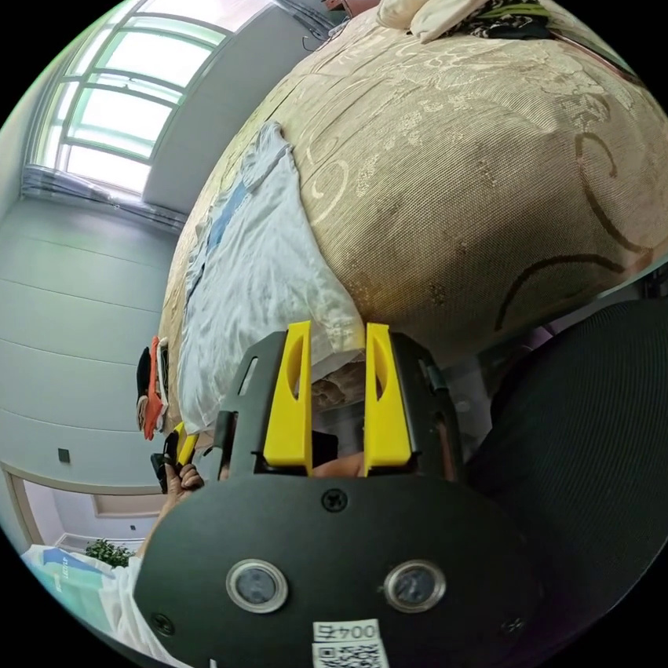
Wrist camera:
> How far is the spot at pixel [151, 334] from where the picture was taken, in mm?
Roughly 2152 millimeters from the viewpoint.
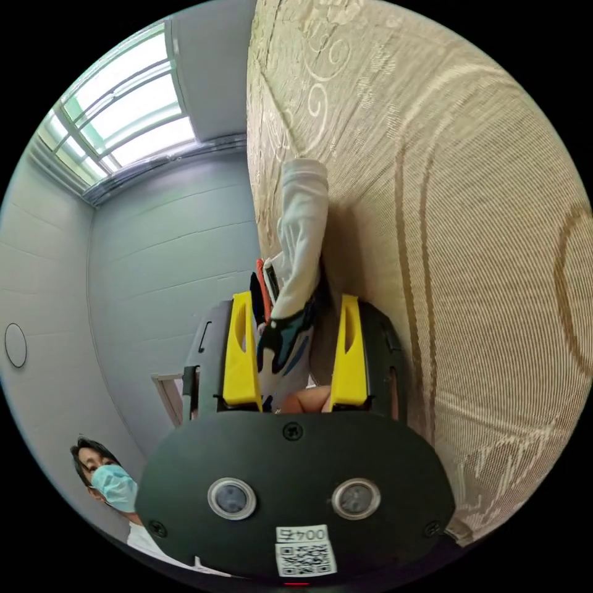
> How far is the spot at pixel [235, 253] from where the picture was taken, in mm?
Roughly 2329 millimeters from the viewpoint.
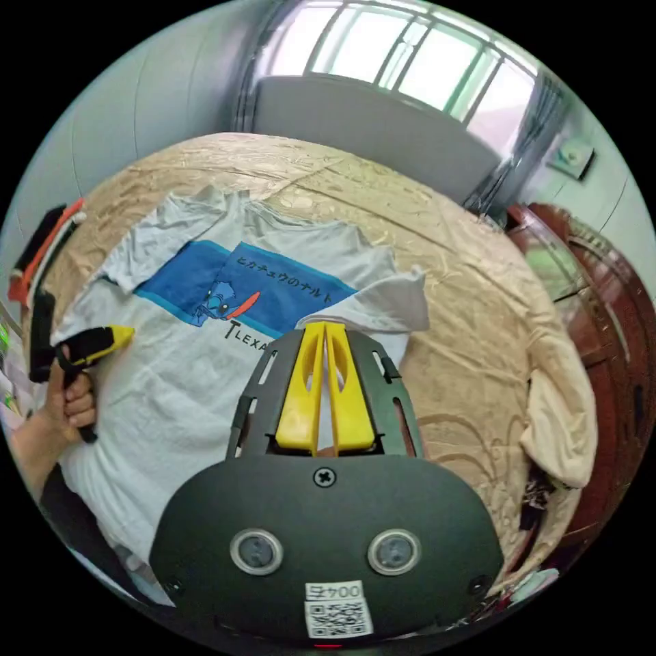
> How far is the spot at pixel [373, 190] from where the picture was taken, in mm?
Roughly 737 millimeters from the viewpoint.
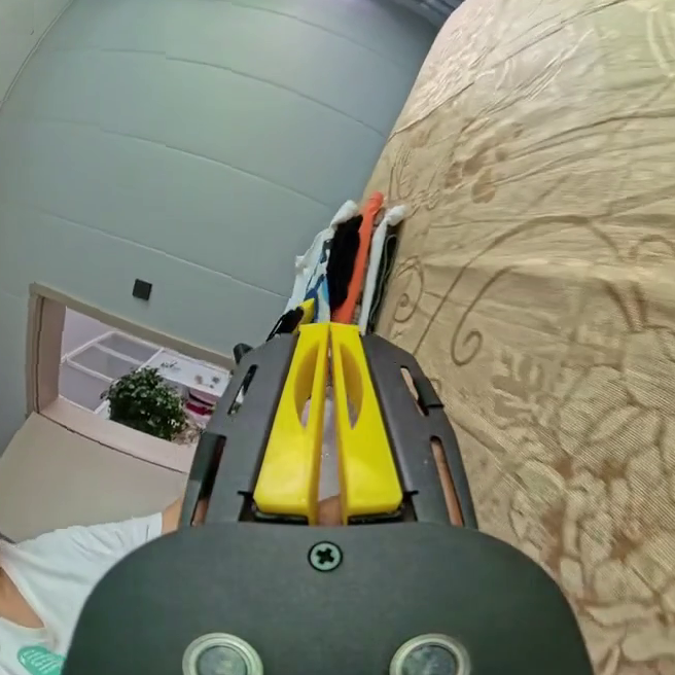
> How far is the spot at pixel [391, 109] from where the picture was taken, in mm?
Roughly 1856 millimeters from the viewpoint.
